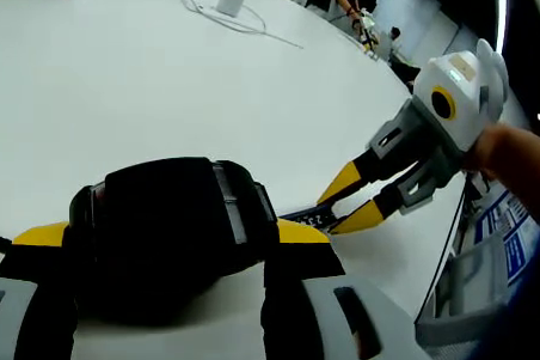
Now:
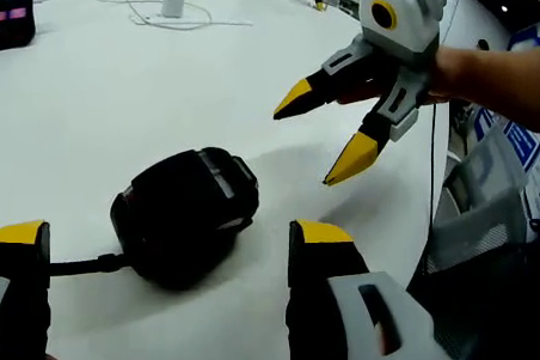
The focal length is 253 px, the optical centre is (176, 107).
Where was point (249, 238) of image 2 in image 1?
[234, 282]
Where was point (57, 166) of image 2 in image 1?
[45, 125]
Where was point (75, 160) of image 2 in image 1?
[68, 126]
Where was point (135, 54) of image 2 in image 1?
[176, 37]
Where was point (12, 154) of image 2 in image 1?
[3, 97]
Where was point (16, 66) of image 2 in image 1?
[46, 11]
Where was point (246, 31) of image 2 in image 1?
[297, 53]
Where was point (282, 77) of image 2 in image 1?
[322, 110]
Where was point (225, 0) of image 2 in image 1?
[282, 17]
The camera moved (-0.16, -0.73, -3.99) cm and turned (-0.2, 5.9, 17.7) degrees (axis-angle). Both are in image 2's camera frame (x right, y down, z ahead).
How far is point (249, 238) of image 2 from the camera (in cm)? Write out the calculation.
Match in image 1: (234, 282)
Lens distortion: too large to triangulate
Depth ≈ 17.7 cm
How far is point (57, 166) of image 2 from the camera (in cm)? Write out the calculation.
Match in image 1: (45, 125)
Lens distortion: too large to triangulate
Depth ≈ 20.0 cm
